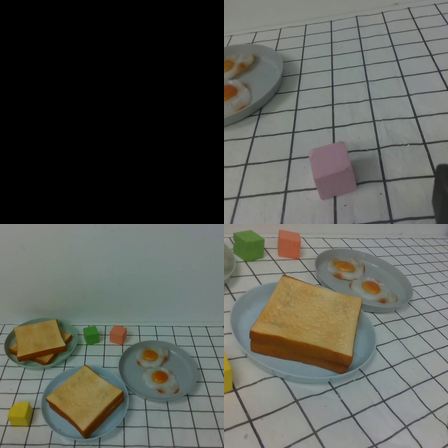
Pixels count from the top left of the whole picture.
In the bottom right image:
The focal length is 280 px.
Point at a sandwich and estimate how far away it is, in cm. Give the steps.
Location: (304, 324)
Edges: (261, 311), (356, 335)
Size in the image = sqrt((356 - 261)^2 + (335 - 311)^2) = 98 px
Actual size: about 12.0 cm
Depth = focal length * actual size / size in the image = 280 * 12.0 / 98 = 34.3 cm
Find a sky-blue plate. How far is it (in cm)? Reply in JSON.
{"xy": [242, 317], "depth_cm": 37.1}
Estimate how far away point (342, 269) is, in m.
0.563
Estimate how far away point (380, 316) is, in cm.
50.6
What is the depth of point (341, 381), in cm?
35.6
